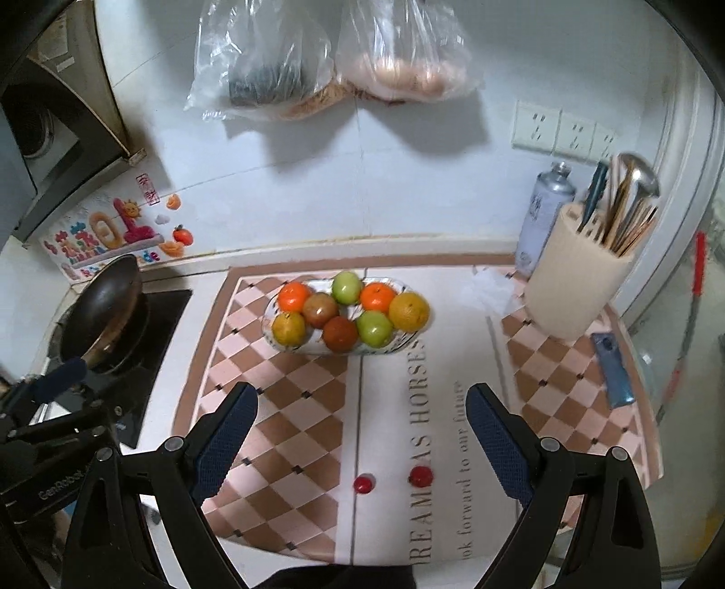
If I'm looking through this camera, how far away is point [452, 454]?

13 in

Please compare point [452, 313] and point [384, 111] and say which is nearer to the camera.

point [384, 111]

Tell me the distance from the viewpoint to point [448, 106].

14 in

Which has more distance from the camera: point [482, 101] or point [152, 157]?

point [152, 157]

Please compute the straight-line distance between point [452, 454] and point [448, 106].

21 in

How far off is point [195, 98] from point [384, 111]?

11 in

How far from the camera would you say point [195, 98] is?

9 in

